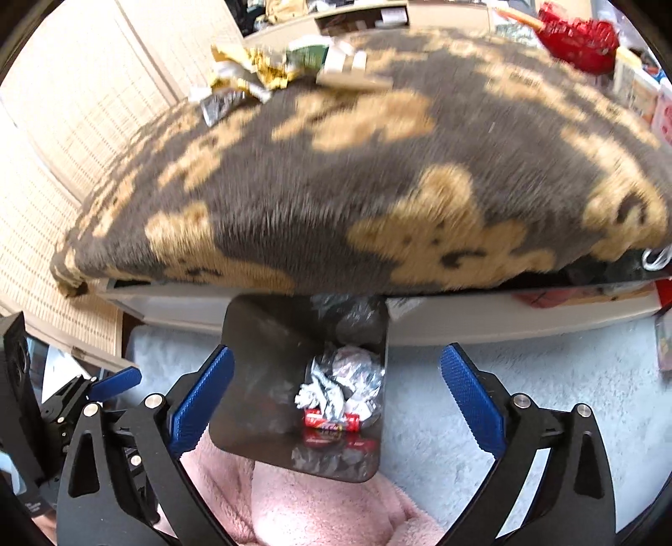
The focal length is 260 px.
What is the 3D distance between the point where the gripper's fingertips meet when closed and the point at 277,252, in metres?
0.069

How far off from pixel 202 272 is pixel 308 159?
13.1 cm

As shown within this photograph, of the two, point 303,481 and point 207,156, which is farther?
point 303,481

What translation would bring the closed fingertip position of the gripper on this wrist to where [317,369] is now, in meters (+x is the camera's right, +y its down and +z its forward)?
(-0.034, 0.133, 0.321)

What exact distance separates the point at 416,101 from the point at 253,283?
0.620ft

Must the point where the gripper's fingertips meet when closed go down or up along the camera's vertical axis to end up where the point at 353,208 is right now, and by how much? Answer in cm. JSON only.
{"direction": "up", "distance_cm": 6.9}

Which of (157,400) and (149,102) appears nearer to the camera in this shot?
(157,400)

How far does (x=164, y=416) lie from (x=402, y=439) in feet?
1.423

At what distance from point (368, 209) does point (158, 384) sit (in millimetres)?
736

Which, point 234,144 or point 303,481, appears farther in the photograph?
point 303,481

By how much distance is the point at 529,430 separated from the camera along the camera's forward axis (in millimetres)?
48

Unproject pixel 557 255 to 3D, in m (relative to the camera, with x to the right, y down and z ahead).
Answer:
(0.144, -0.014, 0.121)

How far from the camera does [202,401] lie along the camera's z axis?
0.248 ft

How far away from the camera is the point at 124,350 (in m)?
0.622

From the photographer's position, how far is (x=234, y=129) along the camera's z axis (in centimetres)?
20.1

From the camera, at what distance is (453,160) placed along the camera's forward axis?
0.108 meters

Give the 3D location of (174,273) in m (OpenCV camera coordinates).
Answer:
(-0.148, -0.002, 0.206)

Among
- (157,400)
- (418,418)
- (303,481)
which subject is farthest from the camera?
(418,418)

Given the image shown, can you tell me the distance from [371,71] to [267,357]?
0.392m

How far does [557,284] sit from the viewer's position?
0.727 ft

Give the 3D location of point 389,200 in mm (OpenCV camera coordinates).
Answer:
(25, -35, 116)

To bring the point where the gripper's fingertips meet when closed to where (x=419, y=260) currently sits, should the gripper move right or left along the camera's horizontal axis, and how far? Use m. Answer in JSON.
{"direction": "right", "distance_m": 0.050}

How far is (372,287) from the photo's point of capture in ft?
0.628

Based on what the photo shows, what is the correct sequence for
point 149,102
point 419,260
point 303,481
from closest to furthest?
point 419,260 → point 303,481 → point 149,102

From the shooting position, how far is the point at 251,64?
19.4 cm

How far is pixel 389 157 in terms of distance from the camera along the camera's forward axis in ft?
0.395

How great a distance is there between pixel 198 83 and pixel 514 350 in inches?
47.54
